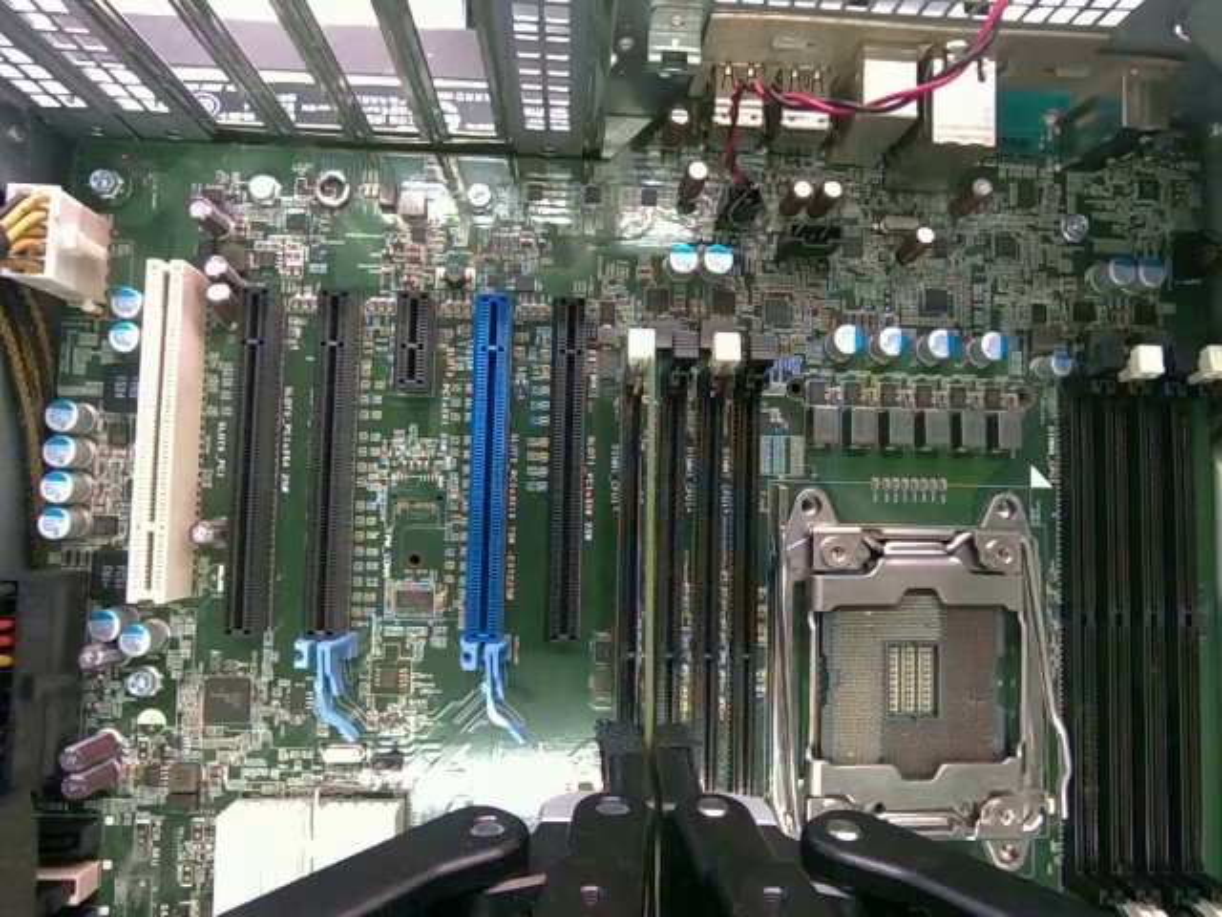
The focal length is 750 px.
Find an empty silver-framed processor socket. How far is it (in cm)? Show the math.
Position in the image: (915, 669)
Edge pixels: (770, 673), (1054, 682)
Size in the image = sqrt((1054 - 770)^2 + (682 - 673)^2) = 284 px
Actual size: about 7.9 cm
Distance = focal length * actual size / size in the image = 750 * 7.9 / 284 = 20.9 cm
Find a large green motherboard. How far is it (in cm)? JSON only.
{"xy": [915, 251], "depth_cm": 20.6}
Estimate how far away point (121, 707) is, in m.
0.194
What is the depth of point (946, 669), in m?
0.205
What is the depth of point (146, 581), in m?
0.183
